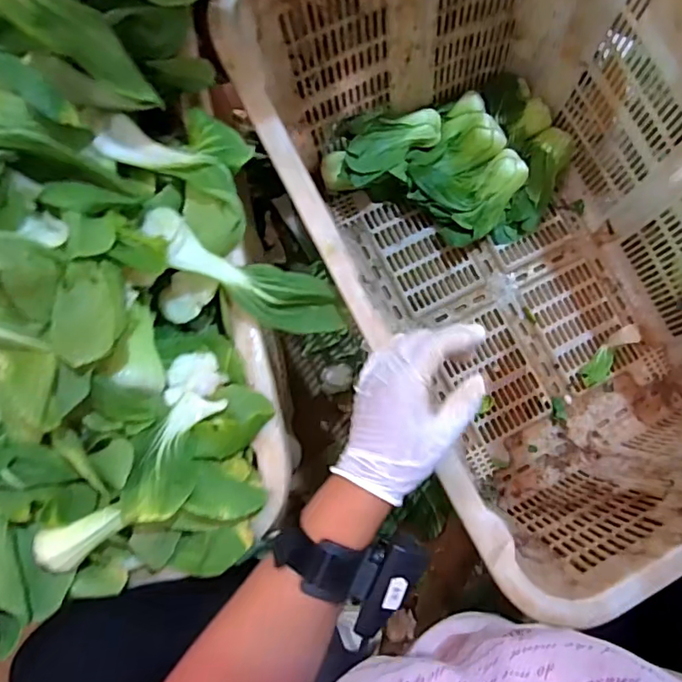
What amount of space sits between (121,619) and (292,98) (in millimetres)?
579

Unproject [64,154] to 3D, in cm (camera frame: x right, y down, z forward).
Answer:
(-19.6, -13.6, 42.7)

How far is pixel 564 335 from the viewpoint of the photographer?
2.549 ft

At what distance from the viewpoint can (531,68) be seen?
2.541 ft

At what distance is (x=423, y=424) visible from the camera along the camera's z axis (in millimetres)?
344

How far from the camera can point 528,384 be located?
0.77m

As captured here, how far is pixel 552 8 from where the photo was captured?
681 millimetres

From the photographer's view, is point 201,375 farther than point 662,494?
No

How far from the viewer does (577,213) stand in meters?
0.81

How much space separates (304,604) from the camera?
1.160 ft

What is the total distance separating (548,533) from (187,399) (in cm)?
42.4

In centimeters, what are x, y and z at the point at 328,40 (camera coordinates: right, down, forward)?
(-0.8, -34.8, 62.7)

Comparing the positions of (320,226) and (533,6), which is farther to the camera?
(533,6)

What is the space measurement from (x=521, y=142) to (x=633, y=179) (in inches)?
7.11

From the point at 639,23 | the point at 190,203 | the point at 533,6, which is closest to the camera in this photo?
the point at 190,203

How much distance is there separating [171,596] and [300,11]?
1.880 ft

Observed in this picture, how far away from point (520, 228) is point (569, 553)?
1.633 feet

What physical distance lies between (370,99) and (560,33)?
277 millimetres

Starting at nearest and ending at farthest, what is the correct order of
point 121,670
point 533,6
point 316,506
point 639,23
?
1. point 316,506
2. point 121,670
3. point 639,23
4. point 533,6

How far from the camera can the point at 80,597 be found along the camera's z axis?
0.41m

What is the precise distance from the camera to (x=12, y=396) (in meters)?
0.39

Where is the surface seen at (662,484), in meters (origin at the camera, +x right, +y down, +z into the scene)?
(0.366, 0.163, 0.538)

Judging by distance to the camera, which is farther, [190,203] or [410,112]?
[410,112]
